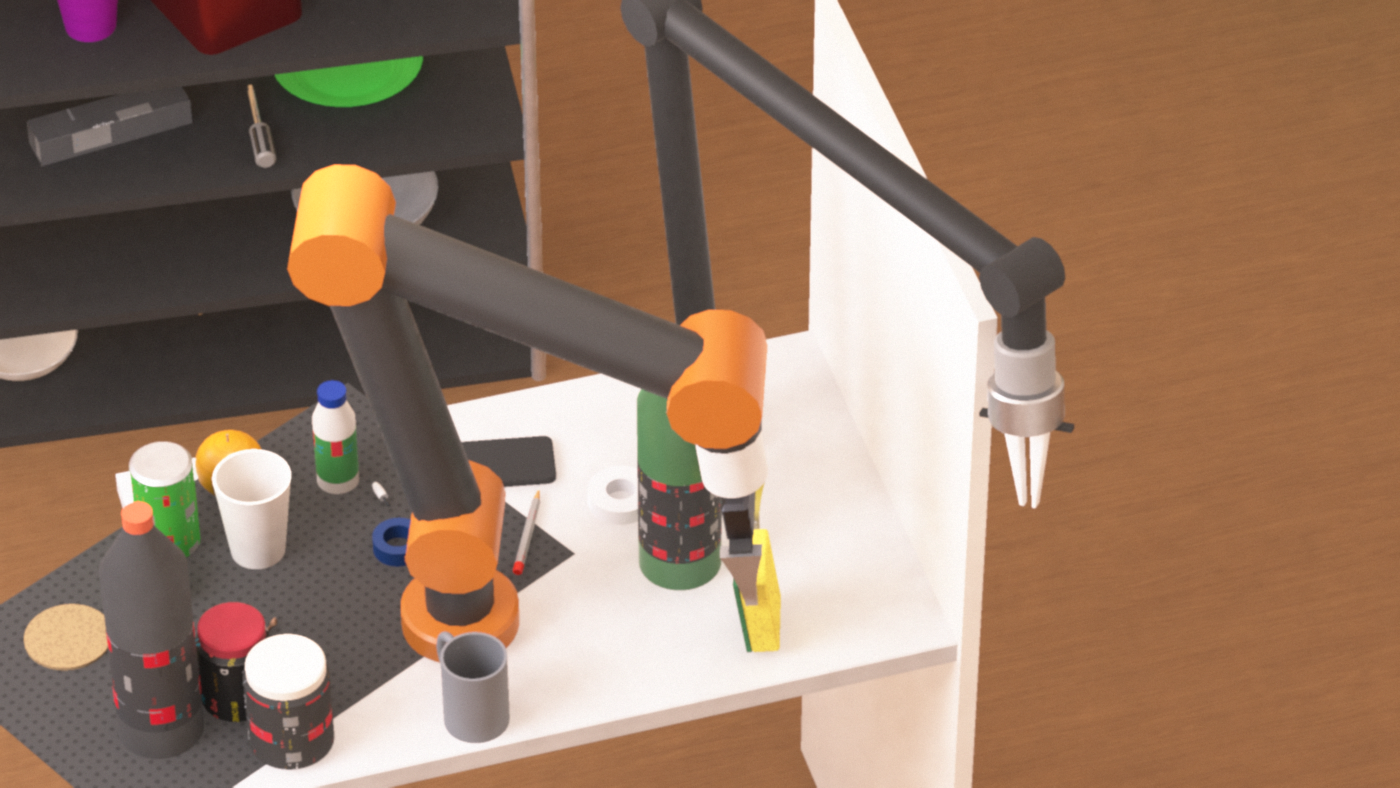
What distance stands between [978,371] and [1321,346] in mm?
1722

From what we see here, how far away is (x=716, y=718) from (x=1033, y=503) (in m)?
1.208

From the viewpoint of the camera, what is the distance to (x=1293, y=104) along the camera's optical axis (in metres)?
6.864

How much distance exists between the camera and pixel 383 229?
478.3 centimetres

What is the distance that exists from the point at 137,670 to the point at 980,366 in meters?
0.894

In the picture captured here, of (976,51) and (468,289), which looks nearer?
(468,289)

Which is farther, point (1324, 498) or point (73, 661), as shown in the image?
point (1324, 498)

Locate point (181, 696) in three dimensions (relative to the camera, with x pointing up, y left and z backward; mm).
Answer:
(-305, 522, -4993)

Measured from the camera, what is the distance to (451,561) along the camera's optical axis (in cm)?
503.9

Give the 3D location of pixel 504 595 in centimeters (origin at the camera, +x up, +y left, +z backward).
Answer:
(-21.0, 20.3, -515.9)

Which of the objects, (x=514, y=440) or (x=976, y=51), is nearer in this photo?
(x=514, y=440)

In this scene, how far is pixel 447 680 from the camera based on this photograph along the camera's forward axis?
501.0cm

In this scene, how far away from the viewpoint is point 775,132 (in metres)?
6.823

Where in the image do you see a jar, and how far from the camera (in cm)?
(288, 702), 495.9 cm

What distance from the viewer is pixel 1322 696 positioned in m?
6.060

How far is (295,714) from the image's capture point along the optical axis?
4.967 metres

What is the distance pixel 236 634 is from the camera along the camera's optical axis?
501.6cm

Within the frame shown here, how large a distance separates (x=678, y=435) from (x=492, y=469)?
344mm
